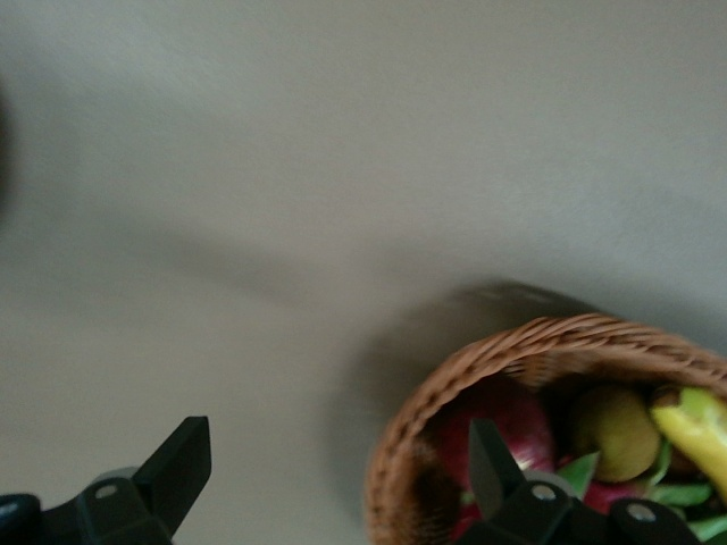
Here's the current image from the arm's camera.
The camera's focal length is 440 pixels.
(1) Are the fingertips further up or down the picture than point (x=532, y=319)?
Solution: down
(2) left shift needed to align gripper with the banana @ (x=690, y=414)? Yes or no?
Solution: no
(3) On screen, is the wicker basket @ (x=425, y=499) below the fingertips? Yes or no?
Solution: yes
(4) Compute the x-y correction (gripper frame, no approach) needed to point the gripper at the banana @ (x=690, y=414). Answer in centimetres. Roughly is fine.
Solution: right by 20 cm; down by 3 cm
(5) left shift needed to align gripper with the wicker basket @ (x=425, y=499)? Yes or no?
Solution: no
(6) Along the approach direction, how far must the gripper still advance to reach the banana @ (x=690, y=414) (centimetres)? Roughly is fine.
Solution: 10 cm
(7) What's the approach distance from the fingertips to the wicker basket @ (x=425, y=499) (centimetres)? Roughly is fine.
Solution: 14 cm
